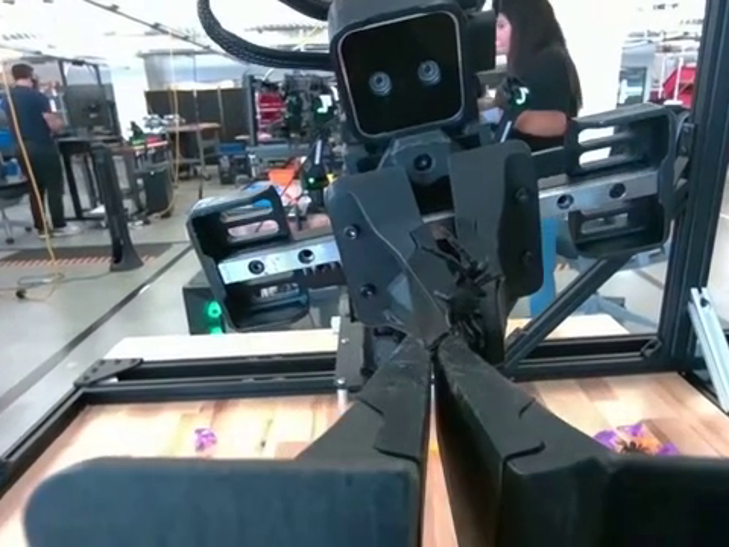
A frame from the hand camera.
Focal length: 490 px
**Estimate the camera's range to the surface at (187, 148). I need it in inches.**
around 204.5 inches

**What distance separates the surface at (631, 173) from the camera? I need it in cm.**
around 18.2 centimeters

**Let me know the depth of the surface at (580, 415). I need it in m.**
around 0.523 meters

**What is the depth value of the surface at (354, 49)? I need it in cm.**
around 17.2 centimeters

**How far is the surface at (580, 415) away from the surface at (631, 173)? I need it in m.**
around 0.415 meters

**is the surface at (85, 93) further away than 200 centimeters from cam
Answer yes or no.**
yes

